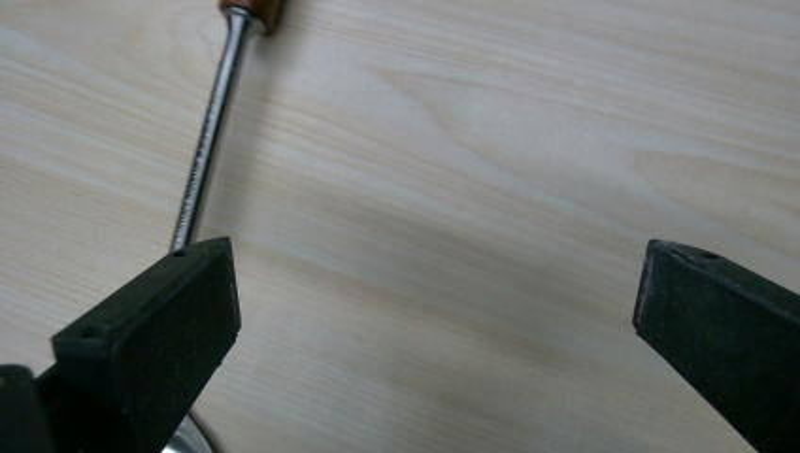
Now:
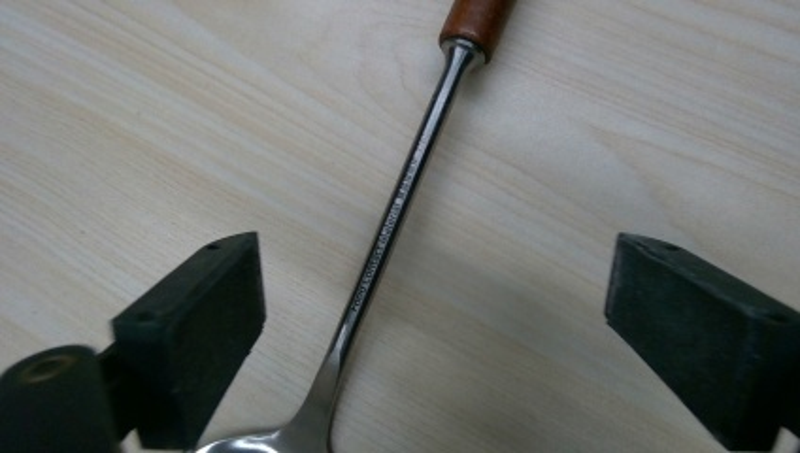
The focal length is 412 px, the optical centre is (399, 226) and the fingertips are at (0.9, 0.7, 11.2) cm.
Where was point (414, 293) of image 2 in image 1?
[242, 245]
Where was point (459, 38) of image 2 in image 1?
[233, 7]
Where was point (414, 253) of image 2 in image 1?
[234, 208]
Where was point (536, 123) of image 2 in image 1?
[330, 75]
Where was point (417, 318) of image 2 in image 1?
[249, 267]
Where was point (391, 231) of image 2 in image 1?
[197, 186]
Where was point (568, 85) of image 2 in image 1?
[354, 36]
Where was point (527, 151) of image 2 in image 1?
[325, 101]
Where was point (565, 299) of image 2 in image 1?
[374, 227]
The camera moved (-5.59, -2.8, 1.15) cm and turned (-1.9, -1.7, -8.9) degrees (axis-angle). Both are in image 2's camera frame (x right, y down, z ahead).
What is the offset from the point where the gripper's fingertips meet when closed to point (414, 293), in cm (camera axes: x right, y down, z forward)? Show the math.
Same point in image 1: (242, 245)
Lens distortion: small
Corrected for the turn = (242, 245) rotated by (1.9, 1.7, 8.9) degrees = (256, 208)
Parallax in x = 256 - 414 = -158 px
Pixels from centre = 256 - 399 = -143 px
Depth = (focal length * move right - pixels from centre * move ahead) / parallax = (412 * (-5.59) - (-143) * 1.15) / (-158) = (-2303.08 - (-164.45)) / (-158) = -2138.63 / (-158) = 13.5 cm
Right of the camera = (x - centre x) * depth / focal length = (414 - 399) * 13.5 / 412 = 0.5 cm
Down from the camera = (y - centre y) * depth / focal length = (293 - 226) * 13.5 / 412 = 2.2 cm
Offset = (right, down, depth) - fingertips = (0.5, 2.2, 13.5) - (0.9, 0.7, 11.2) = (-0.4, 1.5, 2.3) cm
Between the fingers? no
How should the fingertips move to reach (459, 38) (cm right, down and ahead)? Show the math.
Same point in image 1: (233, 7)
Lens distortion: small
Corrected for the turn = (233, 7) rotated by (1.9, 1.7, 8.9) degrees = (281, -31)
Parallax in x = 281 - 459 = -178 px
Pixels from centre = 281 - 399 = -118 px
Depth = (focal length * move right - pixels from centre * move ahead) / parallax = (412 * (-5.59) - (-118) * 1.15) / (-178) = (-2303.08 - (-135.7)) / (-178) = -2167.38 / (-178) = 12.2 cm
Right of the camera = (x - centre x) * depth / focal length = (459 - 399) * 12.2 / 412 = 1.8 cm
Down from the camera = (y - centre y) * depth / focal length = (38 - 226) * 12.2 / 412 = -5.6 cm
Offset = (right, down, depth) - fingertips = (1.8, -5.6, 12.2) - (0.9, 0.7, 11.2) = (0.9, -6.3, 1.0) cm
Between the fingers? no
